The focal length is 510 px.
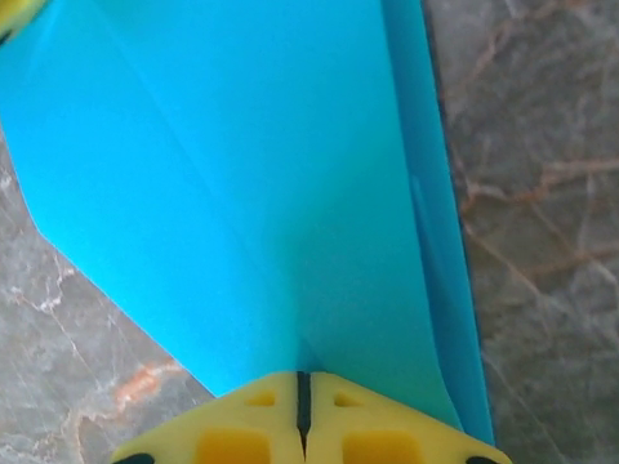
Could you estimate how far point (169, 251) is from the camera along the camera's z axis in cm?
10.0

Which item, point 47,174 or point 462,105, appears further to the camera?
point 47,174

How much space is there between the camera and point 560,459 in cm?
7.7

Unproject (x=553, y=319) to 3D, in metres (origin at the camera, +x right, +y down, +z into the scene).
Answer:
(0.034, 0.012, 0.070)

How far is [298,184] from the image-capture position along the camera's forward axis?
8.1 cm

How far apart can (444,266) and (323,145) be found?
0.025 metres

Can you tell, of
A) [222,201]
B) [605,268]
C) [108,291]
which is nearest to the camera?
[605,268]

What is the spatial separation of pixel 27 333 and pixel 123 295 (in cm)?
4.5

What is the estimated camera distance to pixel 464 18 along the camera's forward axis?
0.062 meters

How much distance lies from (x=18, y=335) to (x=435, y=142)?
12.5 centimetres

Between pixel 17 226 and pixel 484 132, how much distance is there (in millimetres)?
110

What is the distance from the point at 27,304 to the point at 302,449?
0.317ft

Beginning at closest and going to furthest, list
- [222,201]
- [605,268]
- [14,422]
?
[605,268], [222,201], [14,422]

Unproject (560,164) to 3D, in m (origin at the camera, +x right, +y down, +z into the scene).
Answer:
(0.032, -0.009, 0.063)

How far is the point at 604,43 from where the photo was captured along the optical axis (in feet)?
0.186

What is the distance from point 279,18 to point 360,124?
20mm

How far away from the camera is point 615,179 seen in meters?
0.061

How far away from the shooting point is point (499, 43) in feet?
0.202

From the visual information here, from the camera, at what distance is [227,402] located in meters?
0.079

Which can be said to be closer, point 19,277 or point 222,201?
point 222,201

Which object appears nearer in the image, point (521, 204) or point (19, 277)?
point (521, 204)

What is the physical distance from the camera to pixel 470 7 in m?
0.062

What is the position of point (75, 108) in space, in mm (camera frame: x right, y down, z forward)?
(-46, -24, 99)
